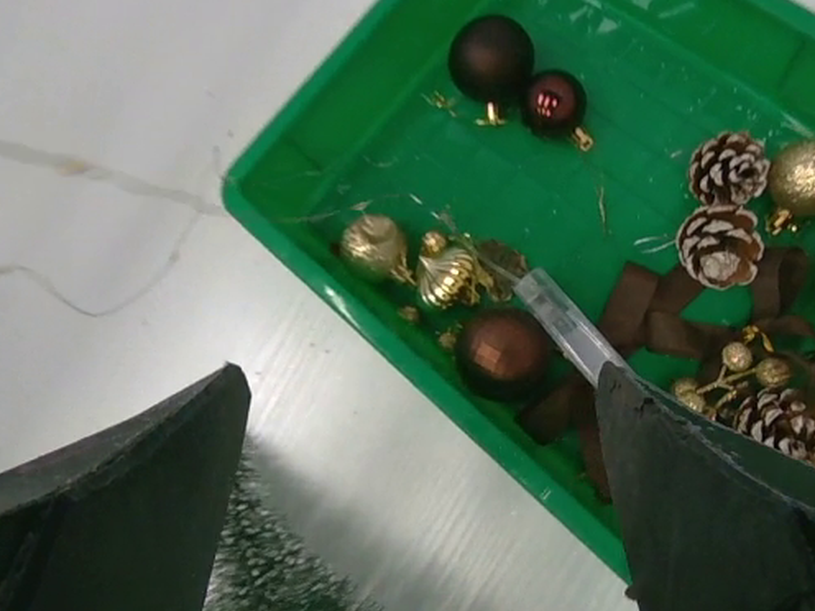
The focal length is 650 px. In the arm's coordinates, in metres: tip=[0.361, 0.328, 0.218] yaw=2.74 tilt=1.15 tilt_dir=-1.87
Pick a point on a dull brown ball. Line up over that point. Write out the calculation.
Dull brown ball: pixel (501, 353)
Spot straight below the gripper: (497, 423)
Offset right in the image: about 0.001 m
Offset up in the image: about 0.034 m
Image right, in the arm's axes = (cos(yaw), sin(yaw)) = (cos(2.74), sin(2.74)) = (-0.920, 0.391)
Image up, in the arm's axes = (-sin(yaw), cos(yaw)) = (-0.391, -0.920)
Move = offset right * image right + offset up * image up = 0.001 * (-0.920, 0.391) + 0.034 * (-0.391, -0.920) = (-0.014, -0.031) m
New position = tip + move = (0.361, 0.328) + (-0.014, -0.031) = (0.347, 0.297) m
Length of the move = sqrt((-0.014)^2 + (-0.031)^2) = 0.034 m
Lined up before moving (within 0.02 m)? 0.034 >= 0.02, so no
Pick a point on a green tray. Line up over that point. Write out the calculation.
Green tray: pixel (686, 51)
Spot straight below the gripper: (497, 423)
Offset right in the image: about 0.104 m
Offset up in the image: about 0.203 m
Image right, in the arm's axes = (cos(yaw), sin(yaw)) = (cos(2.74), sin(2.74)) = (-0.920, 0.391)
Image up, in the arm's axes = (-sin(yaw), cos(yaw)) = (-0.391, -0.920)
Move = offset right * image right + offset up * image up = 0.104 * (-0.920, 0.391) + 0.203 * (-0.391, -0.920) = (-0.175, -0.146) m
New position = tip + move = (0.361, 0.328) + (-0.175, -0.146) = (0.186, 0.182) m
Length of the move = sqrt((-0.175)^2 + (-0.146)^2) = 0.228 m
Lined up before moving (within 0.02 m)? 0.228 >= 0.02, so no
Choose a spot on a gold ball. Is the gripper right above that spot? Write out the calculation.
Gold ball: pixel (812, 173)
Spot straight below the gripper: (497, 423)
Offset right in the image: about 0.147 m
Offset up in the image: about 0.114 m
Image right, in the arm's axes = (cos(yaw), sin(yaw)) = (cos(2.74), sin(2.74)) = (-0.920, 0.391)
Image up, in the arm's axes = (-sin(yaw), cos(yaw)) = (-0.391, -0.920)
Move = offset right * image right + offset up * image up = 0.147 * (-0.920, 0.391) + 0.114 * (-0.391, -0.920) = (-0.180, -0.047) m
New position = tip + move = (0.361, 0.328) + (-0.180, -0.047) = (0.181, 0.281) m
Length of the move = sqrt((-0.180)^2 + (-0.047)^2) = 0.186 m
Lined up (within 0.02 m)? 0.186 >= 0.02, so no
